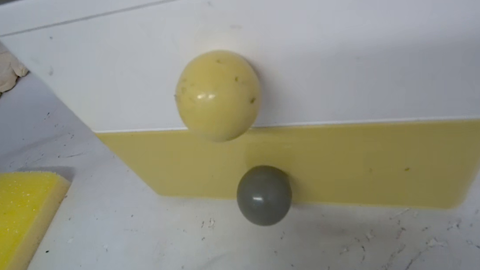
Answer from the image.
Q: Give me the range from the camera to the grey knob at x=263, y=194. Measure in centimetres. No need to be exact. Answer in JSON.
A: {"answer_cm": 14}
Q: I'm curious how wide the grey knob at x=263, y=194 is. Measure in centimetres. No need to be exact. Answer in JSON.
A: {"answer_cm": 3}
